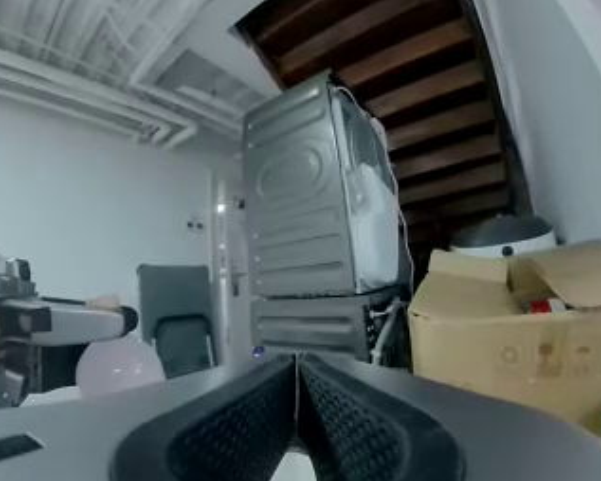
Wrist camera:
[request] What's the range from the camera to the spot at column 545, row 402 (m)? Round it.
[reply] 0.36 m
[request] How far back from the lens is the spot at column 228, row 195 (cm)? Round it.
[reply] 262 cm
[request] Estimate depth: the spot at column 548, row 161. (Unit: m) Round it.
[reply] 1.10 m
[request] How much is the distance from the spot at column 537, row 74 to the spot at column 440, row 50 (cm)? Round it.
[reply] 60 cm
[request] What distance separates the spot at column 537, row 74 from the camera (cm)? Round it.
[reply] 85 cm
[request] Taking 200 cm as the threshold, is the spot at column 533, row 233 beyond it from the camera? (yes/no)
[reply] no
